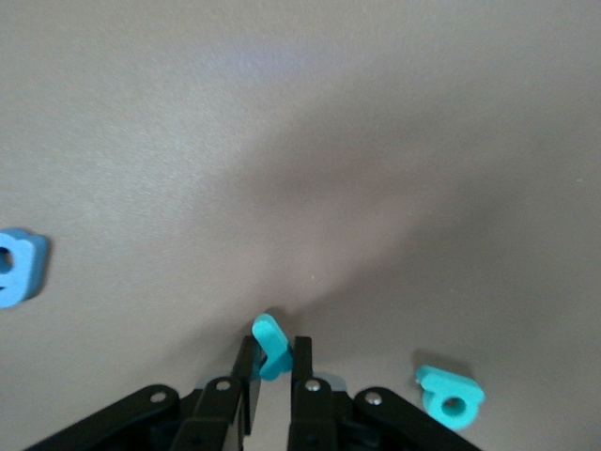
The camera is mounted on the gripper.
the surface at column 198, row 157 camera distance (millimetres) = 153
camera-to-surface at column 368, row 199 distance (millimetres) = 158
depth to the surface at column 494, row 184 (millimetres) = 158
depth reading for the surface at column 73, row 17 (millimetres) = 143
the surface at column 454, row 91 distance from viewpoint (millimetres) = 151
the surface at column 422, row 202 observed depth (millimetres) = 159
